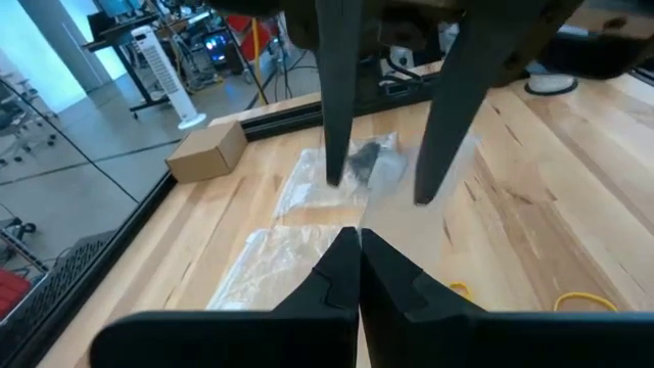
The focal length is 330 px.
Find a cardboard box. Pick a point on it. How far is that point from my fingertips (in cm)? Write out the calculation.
Where the fingertips would meet: at (360, 245), depth ≈ 11.0 cm
Cardboard box: at (205, 157), depth ≈ 54.7 cm
Forward = object depth - fingertip depth = 54.7 - 11.0 = 43.7 cm
Right of the fingertips ≈ -21.5 cm
Down from the fingertips ≈ -6.7 cm
Total distance = √(forward² + right² + down²) = √(43.7² + (-21.5)² + (-6.7)²) = 49.2 cm
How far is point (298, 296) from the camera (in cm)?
6.2
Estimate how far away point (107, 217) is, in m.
2.204
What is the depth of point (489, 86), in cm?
9.6
